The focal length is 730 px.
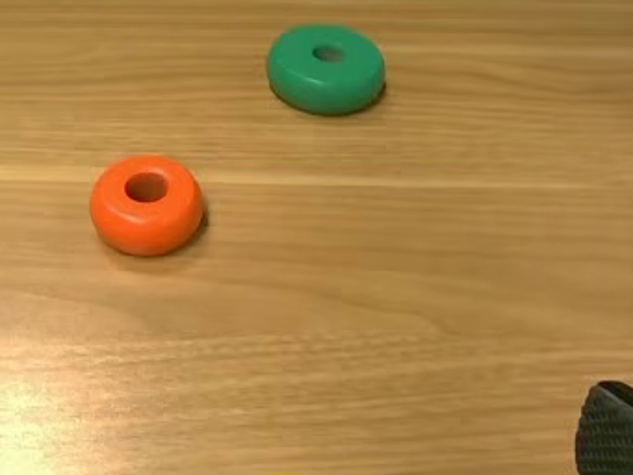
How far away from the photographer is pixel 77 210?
285mm

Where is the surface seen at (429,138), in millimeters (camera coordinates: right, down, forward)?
(52, -47, 347)

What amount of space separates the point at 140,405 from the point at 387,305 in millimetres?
97

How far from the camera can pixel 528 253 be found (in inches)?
11.93

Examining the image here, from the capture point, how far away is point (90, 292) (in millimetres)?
258

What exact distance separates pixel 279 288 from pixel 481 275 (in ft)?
0.26

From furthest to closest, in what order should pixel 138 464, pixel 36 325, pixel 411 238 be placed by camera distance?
pixel 411 238 > pixel 36 325 > pixel 138 464

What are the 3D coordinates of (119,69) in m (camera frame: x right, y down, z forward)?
(-0.099, -0.085, 0.354)

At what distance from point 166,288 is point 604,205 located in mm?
193

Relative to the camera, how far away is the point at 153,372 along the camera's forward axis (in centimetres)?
24.0

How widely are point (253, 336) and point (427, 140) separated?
14.1cm

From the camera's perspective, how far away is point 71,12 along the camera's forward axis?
0.39 meters

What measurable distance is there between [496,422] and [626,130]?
7.54 inches

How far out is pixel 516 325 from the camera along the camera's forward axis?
0.28 m

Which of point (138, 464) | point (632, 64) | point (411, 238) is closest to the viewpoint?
point (138, 464)

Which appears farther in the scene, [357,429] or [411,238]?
[411,238]

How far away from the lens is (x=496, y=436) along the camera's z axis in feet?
0.80

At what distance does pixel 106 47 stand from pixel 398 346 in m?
0.22

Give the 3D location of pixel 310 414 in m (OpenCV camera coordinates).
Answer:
(-0.002, 0.056, 0.238)

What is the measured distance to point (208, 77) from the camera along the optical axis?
1.176 ft

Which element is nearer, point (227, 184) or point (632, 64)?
point (227, 184)

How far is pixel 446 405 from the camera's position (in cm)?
24.8

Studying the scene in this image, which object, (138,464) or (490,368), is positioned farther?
(490,368)
